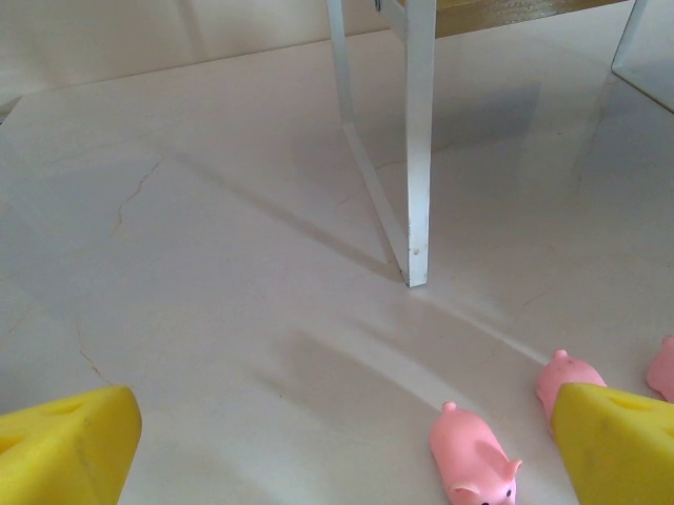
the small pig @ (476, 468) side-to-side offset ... right by 2.2 in
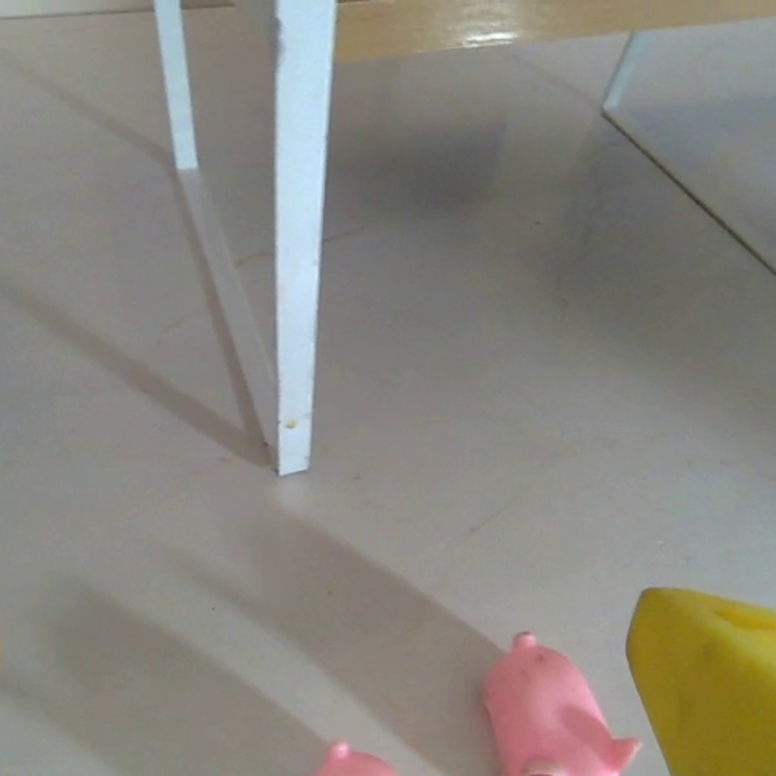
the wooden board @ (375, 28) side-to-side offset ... right by 0.5 in
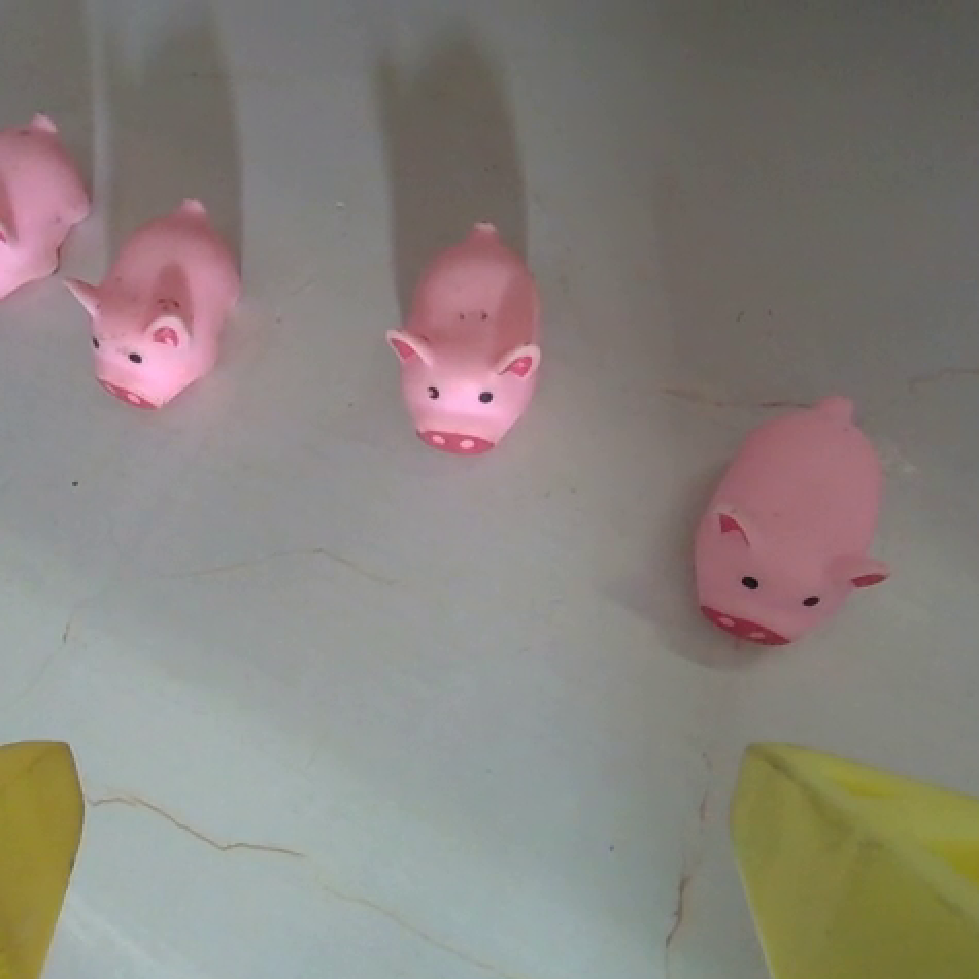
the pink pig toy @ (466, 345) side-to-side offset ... right by 0.5 in
